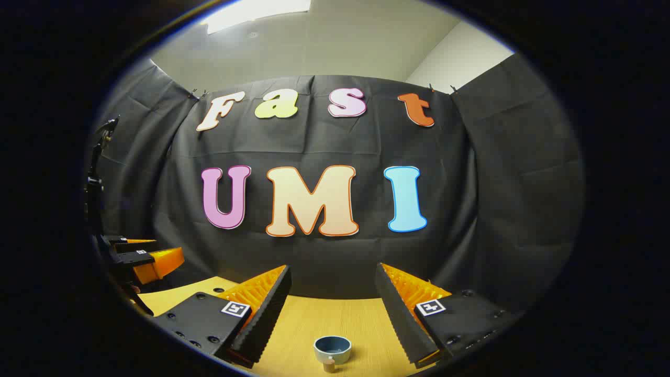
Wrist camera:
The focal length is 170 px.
Does pixel (270, 75) or pixel (243, 152) sit farther from the camera? -> pixel (270, 75)
Which one is less deep in the scene, pixel (395, 231) or pixel (404, 132)? -> pixel (395, 231)
Pixel (270, 75) from pixel (281, 182), distance? Report lengths in inches. -> 70.7 inches
How far away from the viewer does pixel (440, 99) sit? Report lengths in inches. -> 31.8 inches
Taking depth into account, what's the distance between pixel (404, 132) and pixel (440, 99)? Report lengths in inches. -> 21.7 inches
What is the distance between pixel (395, 231) and pixel (359, 174), measured point to point? Report lengths in inches. -> 11.5 inches
Quick one: depth of pixel (359, 174)? Report lengths in inches. -> 25.9 inches
